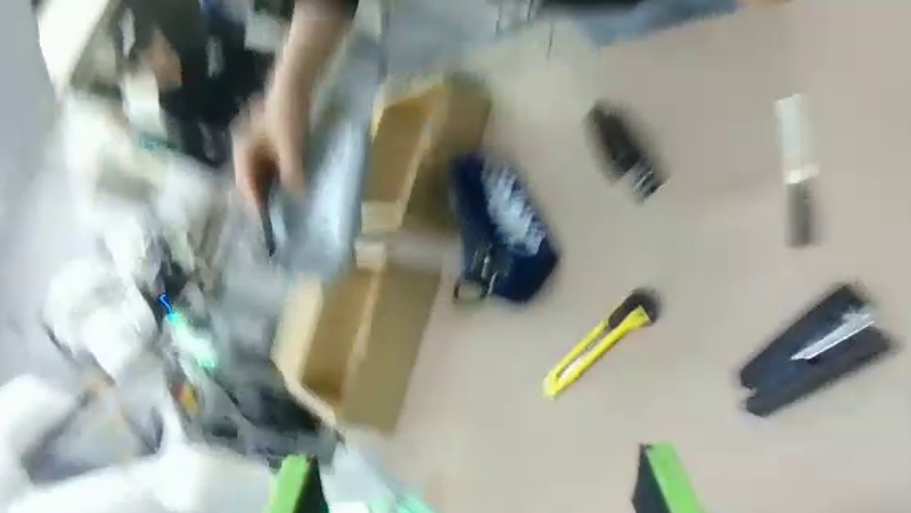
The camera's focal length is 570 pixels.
The breadth of the blue pouch is about 96 millimeters.
In this image, the depth of the black stapler at (835, 340) is roughly 323 millimeters.
The camera sees the blue pouch at a depth of 573 millimeters.
The straight-line distance between the black stapler at (835, 340) and the blue pouch at (508, 254) is 328 millimeters.
